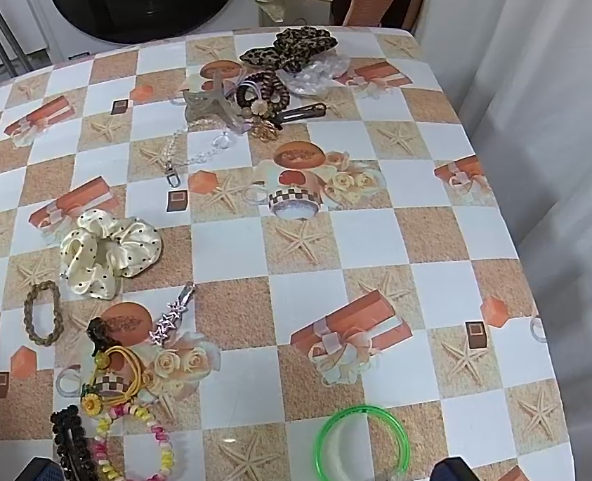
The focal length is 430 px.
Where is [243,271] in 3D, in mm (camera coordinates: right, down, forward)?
(-47, 28, 386)

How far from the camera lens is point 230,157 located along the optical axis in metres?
0.455

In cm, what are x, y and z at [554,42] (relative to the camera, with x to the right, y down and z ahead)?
(35.3, -29.1, 47.1)

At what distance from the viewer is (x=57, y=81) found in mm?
522

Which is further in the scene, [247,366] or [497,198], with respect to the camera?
[497,198]

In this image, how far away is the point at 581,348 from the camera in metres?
0.502

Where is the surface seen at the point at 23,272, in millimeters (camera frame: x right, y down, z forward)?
(-273, 20, 375)

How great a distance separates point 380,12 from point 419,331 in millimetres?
729

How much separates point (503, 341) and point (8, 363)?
465 mm

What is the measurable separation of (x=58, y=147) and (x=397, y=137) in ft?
1.302

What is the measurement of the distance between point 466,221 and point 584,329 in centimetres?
25.9

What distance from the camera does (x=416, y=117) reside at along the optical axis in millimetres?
509

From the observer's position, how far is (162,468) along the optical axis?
288 mm

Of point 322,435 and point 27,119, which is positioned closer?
point 322,435

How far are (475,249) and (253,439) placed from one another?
28.2cm

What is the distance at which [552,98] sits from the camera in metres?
0.524

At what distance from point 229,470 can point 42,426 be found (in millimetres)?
170

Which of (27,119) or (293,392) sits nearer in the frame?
(293,392)

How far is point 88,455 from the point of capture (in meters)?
0.285

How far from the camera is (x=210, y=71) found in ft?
1.732

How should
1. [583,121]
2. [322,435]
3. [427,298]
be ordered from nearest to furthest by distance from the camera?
[322,435]
[427,298]
[583,121]

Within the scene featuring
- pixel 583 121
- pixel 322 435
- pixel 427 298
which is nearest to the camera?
pixel 322 435

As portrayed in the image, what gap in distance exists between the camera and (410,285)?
0.390 meters
